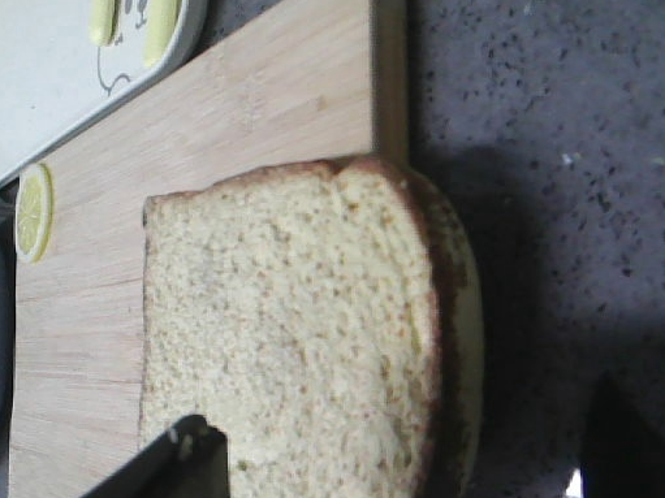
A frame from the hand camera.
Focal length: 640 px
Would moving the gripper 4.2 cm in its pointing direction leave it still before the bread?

yes

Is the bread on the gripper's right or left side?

Left for the bread.

